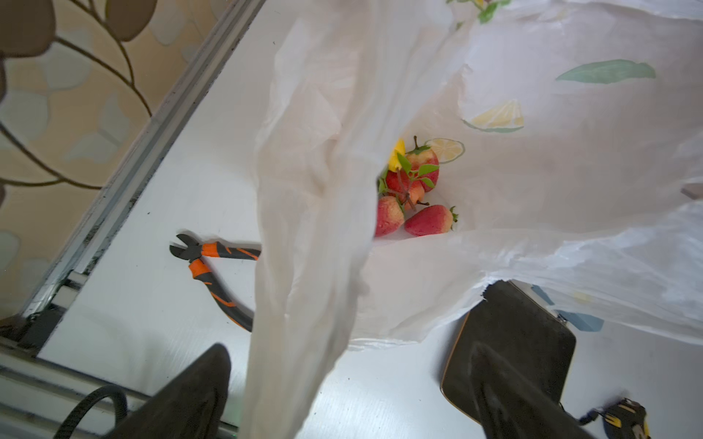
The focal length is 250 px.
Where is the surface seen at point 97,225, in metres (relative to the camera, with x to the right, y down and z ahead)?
(-0.347, 0.007, 0.336)

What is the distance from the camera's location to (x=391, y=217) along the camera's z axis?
1.076 feet

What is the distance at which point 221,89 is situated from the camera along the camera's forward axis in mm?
384

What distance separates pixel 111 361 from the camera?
0.29 meters

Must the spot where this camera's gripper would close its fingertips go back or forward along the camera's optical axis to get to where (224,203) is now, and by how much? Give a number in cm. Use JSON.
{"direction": "forward", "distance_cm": 26.1}

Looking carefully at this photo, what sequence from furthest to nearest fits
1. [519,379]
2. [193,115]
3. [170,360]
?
[193,115] > [170,360] > [519,379]

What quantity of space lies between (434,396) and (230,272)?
0.35 metres

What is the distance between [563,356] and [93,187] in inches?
30.38

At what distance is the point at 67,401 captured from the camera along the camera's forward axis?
27.7 cm

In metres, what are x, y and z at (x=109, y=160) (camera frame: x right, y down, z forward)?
(-0.348, -0.079, 0.352)

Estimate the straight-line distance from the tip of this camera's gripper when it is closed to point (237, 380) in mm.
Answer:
306

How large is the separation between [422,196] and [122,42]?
0.43 m

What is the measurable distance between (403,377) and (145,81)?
1.832 feet

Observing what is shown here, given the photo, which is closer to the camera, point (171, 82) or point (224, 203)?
point (224, 203)

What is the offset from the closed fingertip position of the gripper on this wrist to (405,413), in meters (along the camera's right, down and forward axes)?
(0.081, 0.215, 0.264)

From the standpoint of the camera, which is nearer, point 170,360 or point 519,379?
point 519,379

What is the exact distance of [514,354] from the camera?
398 millimetres

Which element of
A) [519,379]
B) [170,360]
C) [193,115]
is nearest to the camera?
[519,379]

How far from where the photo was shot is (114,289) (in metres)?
0.31

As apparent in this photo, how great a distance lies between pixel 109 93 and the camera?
0.32 meters

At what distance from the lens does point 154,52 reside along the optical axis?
1.157 feet

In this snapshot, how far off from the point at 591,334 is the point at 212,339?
647 mm

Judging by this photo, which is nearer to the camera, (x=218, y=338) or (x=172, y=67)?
(x=218, y=338)

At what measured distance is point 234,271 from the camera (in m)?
0.34

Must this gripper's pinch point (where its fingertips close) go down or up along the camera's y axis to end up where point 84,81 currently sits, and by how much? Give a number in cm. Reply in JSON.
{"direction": "up", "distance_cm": 20.1}

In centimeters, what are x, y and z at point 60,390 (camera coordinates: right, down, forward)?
(-33.0, 18.2, 27.7)

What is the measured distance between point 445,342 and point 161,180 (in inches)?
18.91
